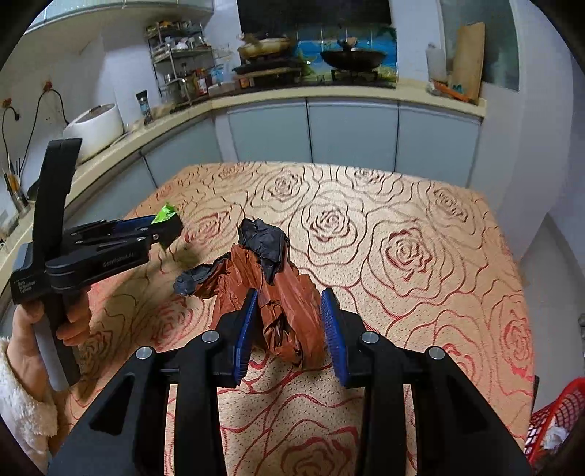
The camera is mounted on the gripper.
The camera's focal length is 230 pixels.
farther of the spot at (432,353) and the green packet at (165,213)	green packet at (165,213)
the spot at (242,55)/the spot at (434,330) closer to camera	spot at (434,330)
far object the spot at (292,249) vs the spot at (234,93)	spot at (234,93)
